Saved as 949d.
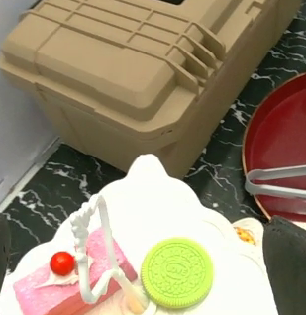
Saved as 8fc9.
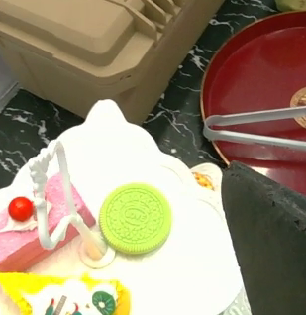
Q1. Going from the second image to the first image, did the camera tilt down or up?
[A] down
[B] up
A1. [B]

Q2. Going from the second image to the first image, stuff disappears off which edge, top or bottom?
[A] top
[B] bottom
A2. [B]

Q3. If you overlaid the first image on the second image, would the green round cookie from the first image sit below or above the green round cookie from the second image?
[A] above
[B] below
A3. [B]

